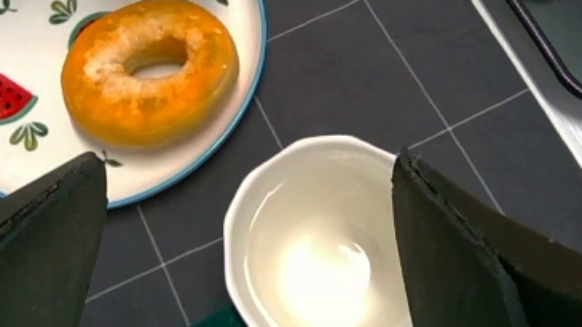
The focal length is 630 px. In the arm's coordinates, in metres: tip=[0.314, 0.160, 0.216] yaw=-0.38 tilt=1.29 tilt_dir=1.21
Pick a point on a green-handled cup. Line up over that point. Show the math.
Green-handled cup: pixel (321, 251)
Where the gripper would land: (278, 254)
Gap right in the picture ≈ 0.019 m
Gap up in the picture ≈ 0.012 m
Picture right, in the arm's axes = (cos(yaw), sin(yaw)) = (cos(-0.38), sin(-0.38)) = (0.929, -0.371)
Picture up, in the arm's axes = (-sin(yaw), cos(yaw)) = (0.371, 0.929)
Move = gap right · picture right + gap up · picture up = 0.019 · (0.929, -0.371) + 0.012 · (0.371, 0.929) = (0.022, 0.004) m
New position = tip + move = (0.314, 0.160) + (0.022, 0.004) = (0.336, 0.164) m
Distance to move = √(0.022² + 0.004²) = 0.022 m
Lined up before moving (within 0.02 m)? 0.022 ≥ 0.02, so no
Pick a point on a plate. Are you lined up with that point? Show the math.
Plate: pixel (5, 29)
Where the gripper would land: (278, 254)
Gap right in the picture ≈ -0.178 m
Gap up in the picture ≈ 0.150 m
Picture right, in the arm's axes = (cos(yaw), sin(yaw)) = (cos(-0.38), sin(-0.38)) = (0.929, -0.371)
Picture up, in the arm's axes = (-sin(yaw), cos(yaw)) = (0.371, 0.929)
Move = gap right · picture right + gap up · picture up = -0.178 · (0.929, -0.371) + 0.150 · (0.371, 0.929) = (-0.110, 0.205) m
New position = tip + move = (0.314, 0.160) + (-0.110, 0.205) = (0.204, 0.365) m
Distance to move = √((-0.110)² + 0.205²) = 0.233 m
Lined up (within 0.02 m)? 0.233 ≥ 0.02, so no
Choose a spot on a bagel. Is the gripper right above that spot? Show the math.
Bagel: pixel (149, 70)
Where the gripper would land: (278, 254)
Gap right in the picture ≈ -0.077 m
Gap up in the picture ≈ 0.109 m
Picture right, in the arm's axes = (cos(yaw), sin(yaw)) = (cos(-0.38), sin(-0.38)) = (0.929, -0.371)
Picture up, in the arm's axes = (-sin(yaw), cos(yaw)) = (0.371, 0.929)
Move = gap right · picture right + gap up · picture up = -0.077 · (0.929, -0.371) + 0.109 · (0.371, 0.929) = (-0.031, 0.130) m
New position = tip + move = (0.314, 0.160) + (-0.031, 0.130) = (0.283, 0.290) m
Distance to move = √((-0.031)² + 0.130²) = 0.134 m
Lined up (within 0.02 m)? 0.134 ≥ 0.02, so no
